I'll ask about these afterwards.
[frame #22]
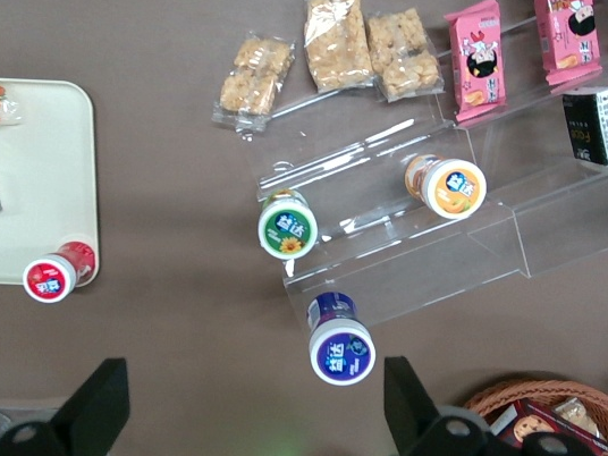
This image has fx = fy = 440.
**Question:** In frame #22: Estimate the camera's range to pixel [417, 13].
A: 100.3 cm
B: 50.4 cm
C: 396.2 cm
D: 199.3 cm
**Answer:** B

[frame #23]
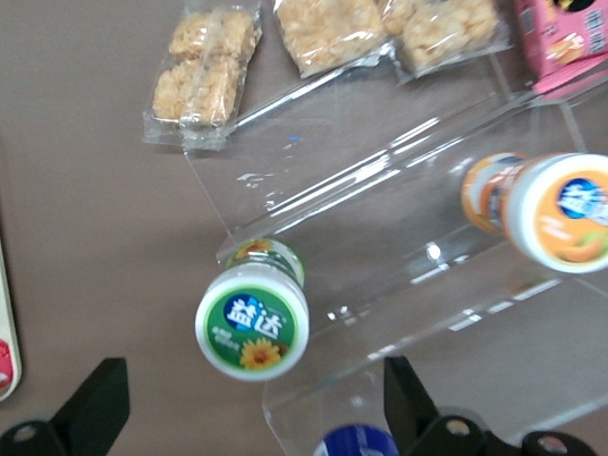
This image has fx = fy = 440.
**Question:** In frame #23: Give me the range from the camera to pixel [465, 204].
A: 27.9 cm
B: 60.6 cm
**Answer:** A

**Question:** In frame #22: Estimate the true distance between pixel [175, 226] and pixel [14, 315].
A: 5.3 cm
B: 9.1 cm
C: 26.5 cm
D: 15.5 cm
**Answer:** C

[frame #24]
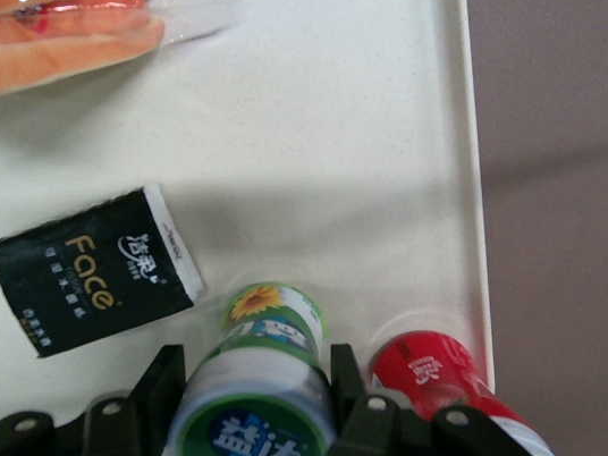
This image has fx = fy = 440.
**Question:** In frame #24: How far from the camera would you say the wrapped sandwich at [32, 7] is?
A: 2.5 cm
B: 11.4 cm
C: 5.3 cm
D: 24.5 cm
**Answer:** B

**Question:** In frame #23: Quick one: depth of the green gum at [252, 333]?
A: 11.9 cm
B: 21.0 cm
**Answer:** B

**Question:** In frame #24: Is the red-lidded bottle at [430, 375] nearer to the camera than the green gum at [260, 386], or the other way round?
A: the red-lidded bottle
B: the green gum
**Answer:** B

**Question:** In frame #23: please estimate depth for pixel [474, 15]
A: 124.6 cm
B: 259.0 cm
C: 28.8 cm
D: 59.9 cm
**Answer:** C

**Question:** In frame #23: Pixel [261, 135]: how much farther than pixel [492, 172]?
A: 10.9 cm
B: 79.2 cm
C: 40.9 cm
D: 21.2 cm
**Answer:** A

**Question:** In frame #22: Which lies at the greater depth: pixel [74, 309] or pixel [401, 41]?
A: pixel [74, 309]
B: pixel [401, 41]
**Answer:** A

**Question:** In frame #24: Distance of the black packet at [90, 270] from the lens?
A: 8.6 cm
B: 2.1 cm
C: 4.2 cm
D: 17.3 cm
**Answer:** D

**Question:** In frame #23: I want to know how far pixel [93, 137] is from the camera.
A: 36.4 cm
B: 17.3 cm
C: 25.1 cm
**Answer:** A

